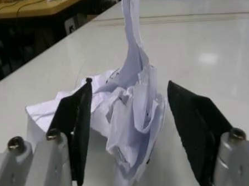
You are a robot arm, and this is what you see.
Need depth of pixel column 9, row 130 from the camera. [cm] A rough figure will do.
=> Close to 19 cm.
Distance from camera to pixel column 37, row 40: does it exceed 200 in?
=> no
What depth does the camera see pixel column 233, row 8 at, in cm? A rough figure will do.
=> It's roughly 33 cm from the lens.
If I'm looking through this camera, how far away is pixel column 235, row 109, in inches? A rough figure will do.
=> Estimated at 6 in.
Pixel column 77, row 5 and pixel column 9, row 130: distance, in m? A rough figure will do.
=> 0.90 m
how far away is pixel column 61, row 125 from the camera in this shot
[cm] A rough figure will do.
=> Estimated at 9 cm.
